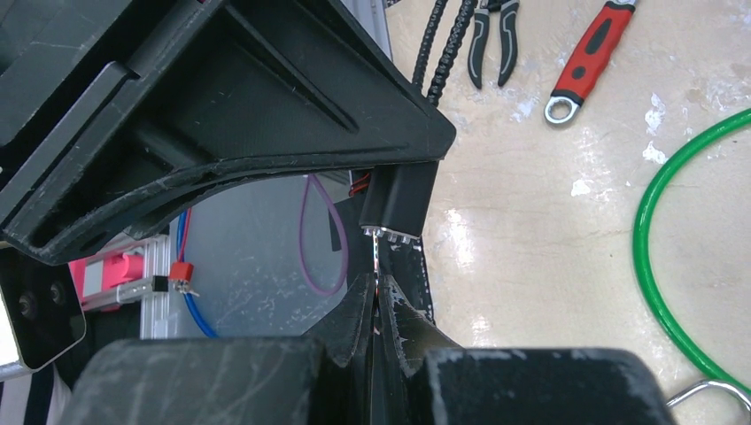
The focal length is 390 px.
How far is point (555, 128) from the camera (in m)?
0.407
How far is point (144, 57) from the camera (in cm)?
9.9
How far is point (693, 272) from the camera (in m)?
0.327
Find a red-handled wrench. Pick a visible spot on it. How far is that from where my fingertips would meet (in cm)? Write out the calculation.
Where the fingertips would meet: at (377, 285), depth ≈ 14.8 cm
Red-handled wrench: at (587, 61), depth ≈ 38.7 cm
Forward = object depth - fingertip depth = 38.7 - 14.8 = 23.9 cm
Right of the fingertips ≈ 21.0 cm
Down from the fingertips ≈ -18.5 cm
Distance = sqrt(forward^2 + right^2 + down^2) = sqrt(23.9^2 + 21.0^2 + (-18.5)^2) = 36.8 cm
